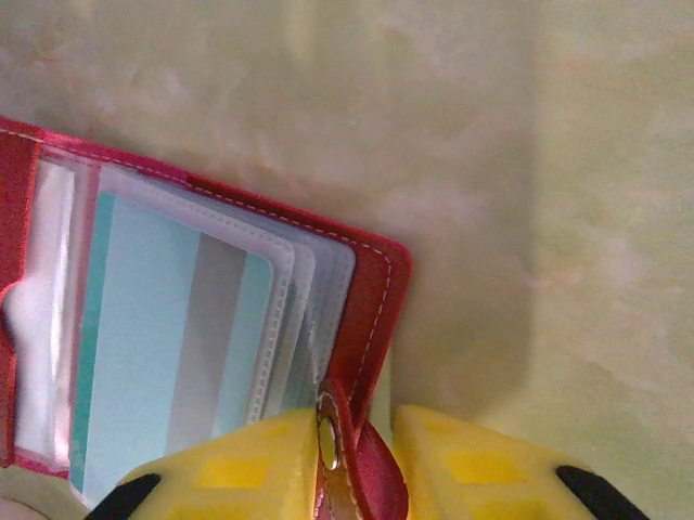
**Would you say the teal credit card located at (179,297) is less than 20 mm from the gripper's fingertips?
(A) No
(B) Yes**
A

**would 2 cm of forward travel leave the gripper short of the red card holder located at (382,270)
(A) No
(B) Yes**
A

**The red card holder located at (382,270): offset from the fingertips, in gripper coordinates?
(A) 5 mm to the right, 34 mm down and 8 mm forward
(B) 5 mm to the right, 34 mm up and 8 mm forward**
B

